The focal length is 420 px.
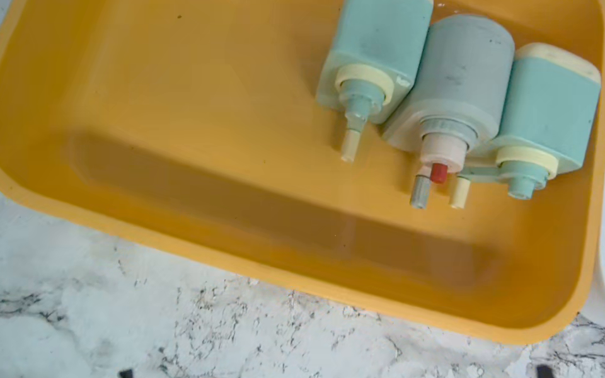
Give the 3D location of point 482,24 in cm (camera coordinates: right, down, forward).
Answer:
(10.2, -8.7, 23.0)

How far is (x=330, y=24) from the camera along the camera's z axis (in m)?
0.318

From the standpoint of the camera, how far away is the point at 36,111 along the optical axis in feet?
0.880

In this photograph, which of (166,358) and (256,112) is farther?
(256,112)

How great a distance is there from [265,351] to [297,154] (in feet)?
0.410

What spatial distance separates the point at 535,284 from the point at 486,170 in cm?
7.3

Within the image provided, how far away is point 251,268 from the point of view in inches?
8.60

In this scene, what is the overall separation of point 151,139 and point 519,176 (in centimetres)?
23.8

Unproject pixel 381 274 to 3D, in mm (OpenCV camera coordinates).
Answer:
(56, 55, 292)

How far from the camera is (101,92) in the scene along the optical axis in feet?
0.972

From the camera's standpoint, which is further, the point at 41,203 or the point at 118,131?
the point at 118,131

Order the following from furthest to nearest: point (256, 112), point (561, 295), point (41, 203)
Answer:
1. point (256, 112)
2. point (561, 295)
3. point (41, 203)

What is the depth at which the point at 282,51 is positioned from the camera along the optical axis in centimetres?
31.2

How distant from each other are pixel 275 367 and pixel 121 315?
10.3 cm

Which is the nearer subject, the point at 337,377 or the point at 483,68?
the point at 483,68

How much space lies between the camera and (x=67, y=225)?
0.285 meters

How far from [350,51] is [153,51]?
152 millimetres

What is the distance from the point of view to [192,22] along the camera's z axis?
309 millimetres

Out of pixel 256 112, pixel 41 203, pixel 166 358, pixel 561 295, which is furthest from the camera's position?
pixel 256 112

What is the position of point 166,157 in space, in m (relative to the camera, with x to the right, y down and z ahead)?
(-0.091, -0.021, 0.293)

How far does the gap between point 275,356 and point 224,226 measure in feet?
0.282

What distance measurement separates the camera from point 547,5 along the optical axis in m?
0.299

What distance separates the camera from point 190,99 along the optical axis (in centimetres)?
30.1
